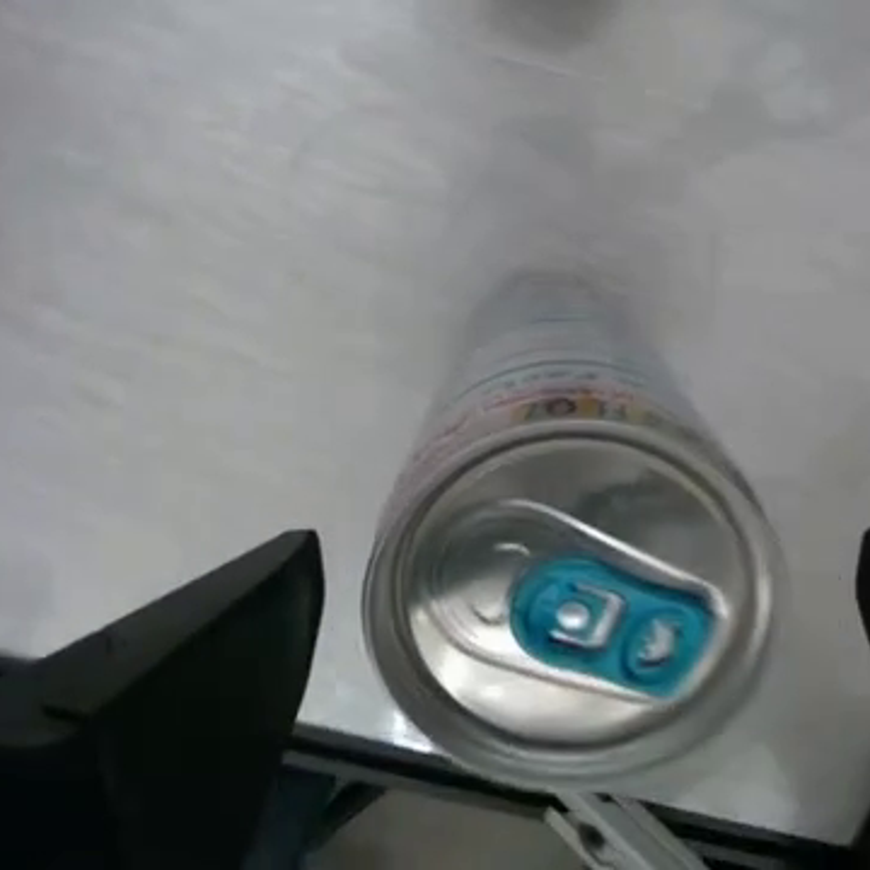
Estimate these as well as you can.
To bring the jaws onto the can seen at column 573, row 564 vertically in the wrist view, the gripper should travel 0.9cm up.
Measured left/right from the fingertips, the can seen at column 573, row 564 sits 0.5cm to the left.
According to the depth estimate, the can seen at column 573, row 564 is 9.2cm from the camera.
